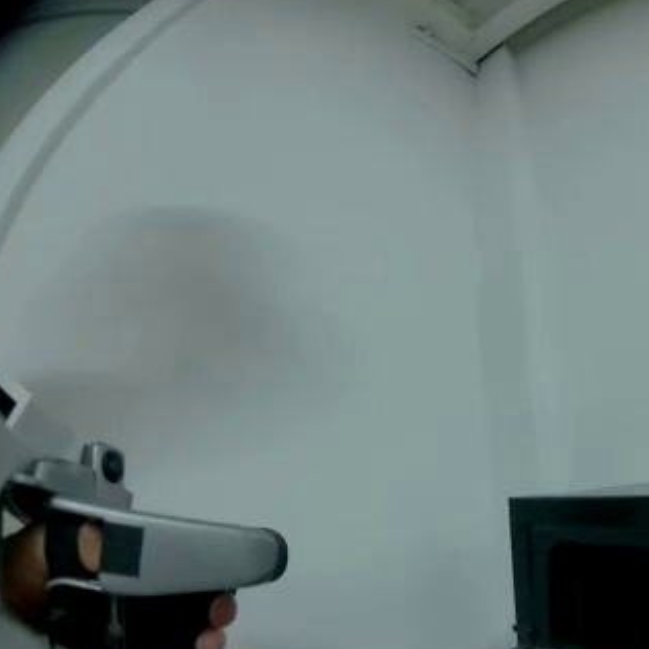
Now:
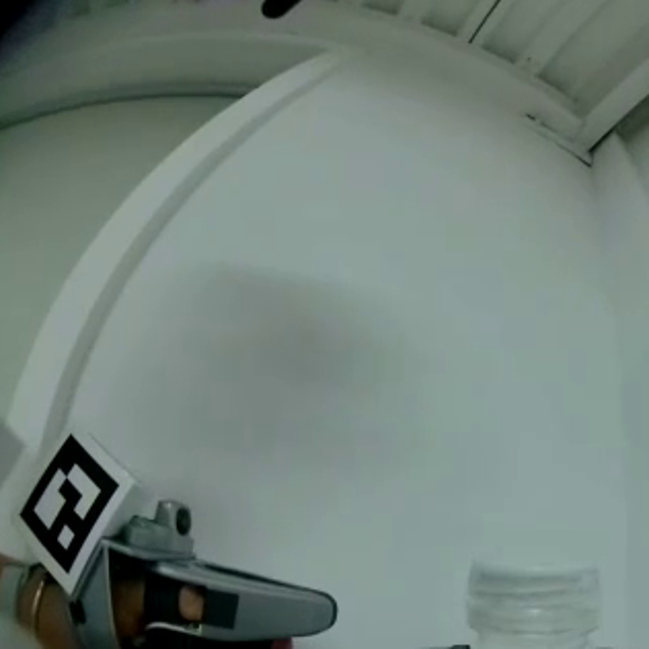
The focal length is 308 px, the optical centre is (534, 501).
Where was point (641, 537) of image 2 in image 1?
[492, 394]
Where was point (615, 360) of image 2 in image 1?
[471, 246]
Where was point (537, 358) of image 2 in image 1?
[391, 239]
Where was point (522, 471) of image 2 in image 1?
[375, 333]
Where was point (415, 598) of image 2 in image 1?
[279, 439]
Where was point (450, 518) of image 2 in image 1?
[308, 370]
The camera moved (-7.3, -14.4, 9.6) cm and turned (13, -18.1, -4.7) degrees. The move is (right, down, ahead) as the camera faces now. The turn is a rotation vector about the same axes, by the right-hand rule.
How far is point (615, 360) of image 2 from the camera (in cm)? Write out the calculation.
Same point in image 1: (471, 246)
Lens distortion: too large to triangulate
Estimated depth: about 67.1 cm
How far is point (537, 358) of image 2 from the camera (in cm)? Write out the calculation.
Same point in image 1: (391, 239)
Lens distortion: too large to triangulate
Estimated depth: about 54.8 cm
